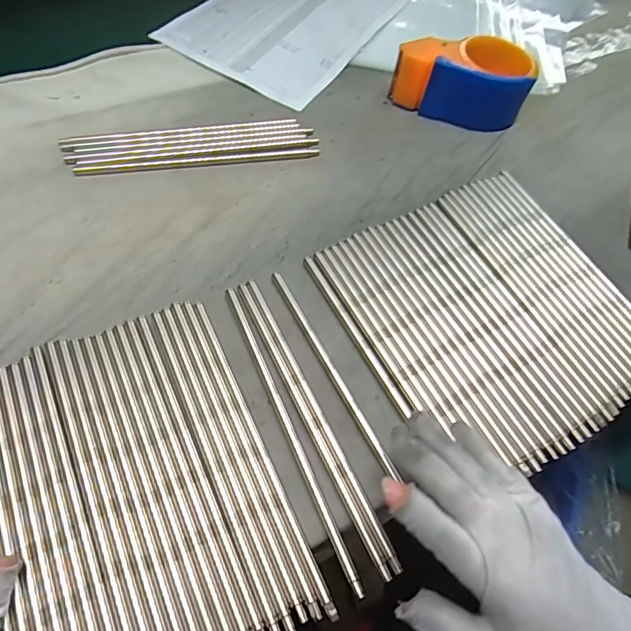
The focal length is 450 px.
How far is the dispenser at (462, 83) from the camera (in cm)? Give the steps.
Endpoints: (390, 83), (534, 83)
Real span ≈ 15.0 cm
Span in pixels = 534 − 390 = 144 px
Distance from the camera = focal length × real span ÷ span in pixels = 450 × 15.0 ÷ 144 = 46.9 cm
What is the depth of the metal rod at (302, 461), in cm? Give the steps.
Endpoints: (228, 289), (361, 597)
Real span ≈ 22.8 cm
Span in pixels = √((361 − 228)² + (597 − 289)²) = 335 px
Distance from the camera = focal length × real span ÷ span in pixels = 450 × 22.8 ÷ 335 = 30.6 cm
